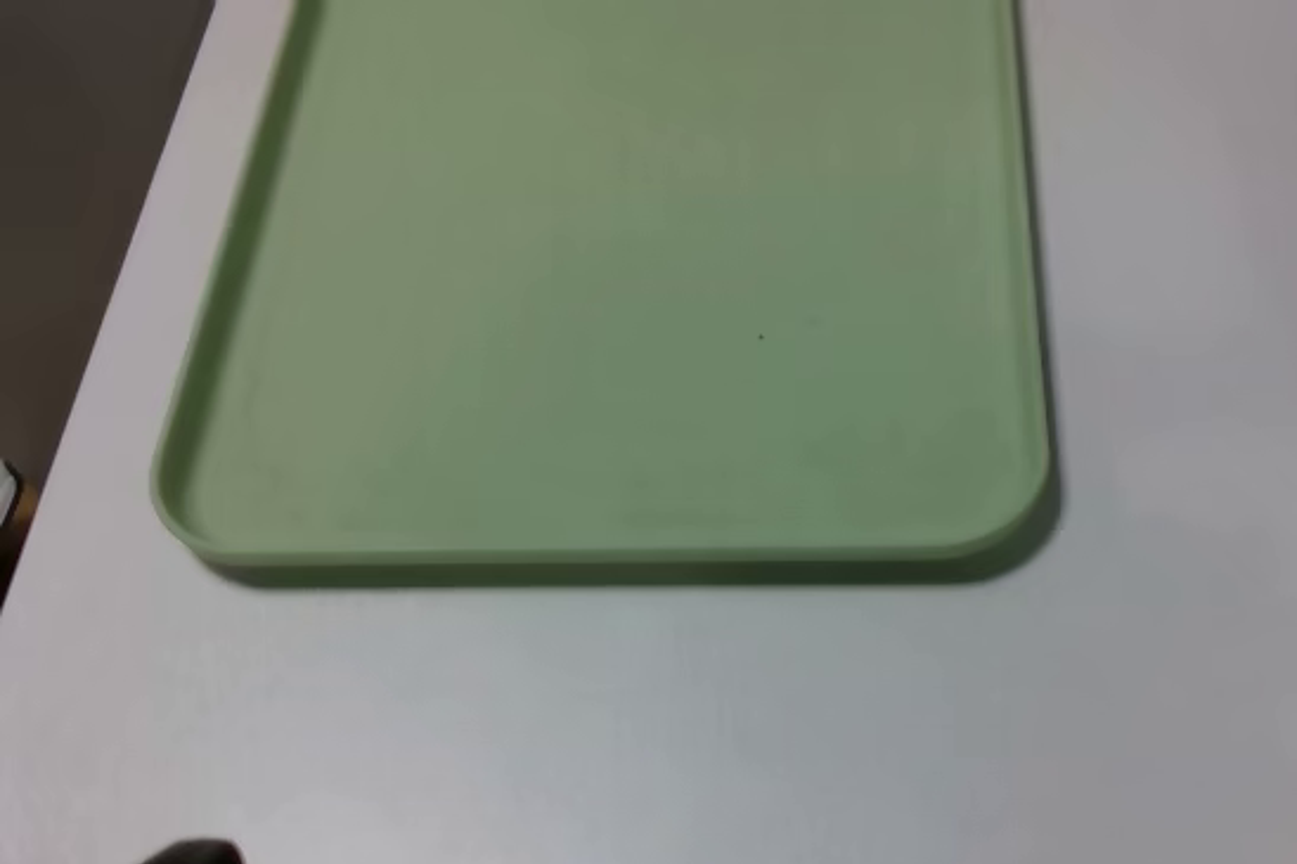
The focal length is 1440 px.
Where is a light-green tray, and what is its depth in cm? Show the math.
Location: (633, 285)
Edges: (211, 289), (1035, 289)
Size in the image = 1035 - 211 = 824 px
Actual size ≈ 26.9 cm
Depth = focal length · actual size / size in the image = 1440 · 26.9 / 824 = 47.0 cm
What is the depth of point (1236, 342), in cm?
45.0
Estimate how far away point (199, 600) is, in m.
0.425
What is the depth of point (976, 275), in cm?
47.0
